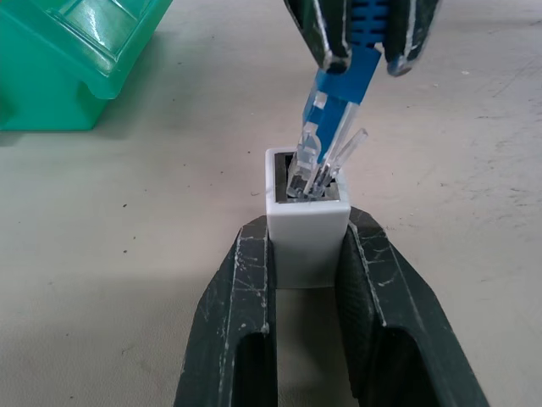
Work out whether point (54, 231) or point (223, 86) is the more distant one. point (223, 86)
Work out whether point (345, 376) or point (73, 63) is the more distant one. point (73, 63)
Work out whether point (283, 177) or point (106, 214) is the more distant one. point (106, 214)
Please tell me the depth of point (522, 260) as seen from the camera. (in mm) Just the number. 91
